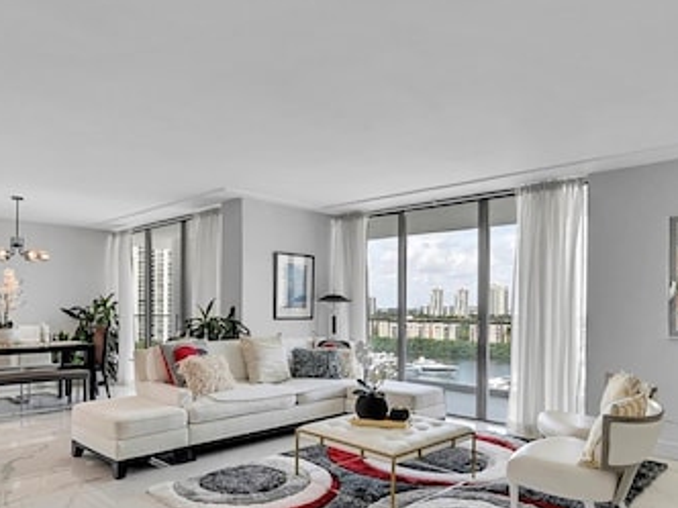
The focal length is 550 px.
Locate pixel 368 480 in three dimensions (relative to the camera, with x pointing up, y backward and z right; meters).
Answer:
(-1.64, -3.79, 0.22)

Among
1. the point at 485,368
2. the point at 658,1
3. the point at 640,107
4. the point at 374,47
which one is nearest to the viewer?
the point at 658,1

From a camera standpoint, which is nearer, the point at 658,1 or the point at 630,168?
the point at 658,1

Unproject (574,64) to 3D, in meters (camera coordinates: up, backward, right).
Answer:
(0.98, -2.98, 1.25)

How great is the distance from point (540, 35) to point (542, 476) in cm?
226

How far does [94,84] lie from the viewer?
337 centimetres

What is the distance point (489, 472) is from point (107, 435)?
2.89 meters

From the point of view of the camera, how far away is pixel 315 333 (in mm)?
7112

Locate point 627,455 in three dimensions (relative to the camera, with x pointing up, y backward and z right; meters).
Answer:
(-1.05, -2.70, 1.49)

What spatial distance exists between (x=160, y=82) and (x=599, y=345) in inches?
164

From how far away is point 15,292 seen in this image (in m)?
8.13

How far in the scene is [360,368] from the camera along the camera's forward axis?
6165mm

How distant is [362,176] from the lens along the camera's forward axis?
542 centimetres

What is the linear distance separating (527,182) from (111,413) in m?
4.28

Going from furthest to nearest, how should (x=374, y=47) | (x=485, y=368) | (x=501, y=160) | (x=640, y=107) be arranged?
(x=485, y=368), (x=501, y=160), (x=640, y=107), (x=374, y=47)

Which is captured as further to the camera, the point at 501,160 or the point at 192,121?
the point at 501,160

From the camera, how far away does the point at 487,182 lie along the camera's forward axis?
18.1 ft

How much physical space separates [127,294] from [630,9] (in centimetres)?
830

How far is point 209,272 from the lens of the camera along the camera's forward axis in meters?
7.10

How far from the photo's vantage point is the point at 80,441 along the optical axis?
429cm

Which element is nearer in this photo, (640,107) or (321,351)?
(640,107)

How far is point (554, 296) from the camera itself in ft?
17.2

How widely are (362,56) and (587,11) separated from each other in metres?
1.06
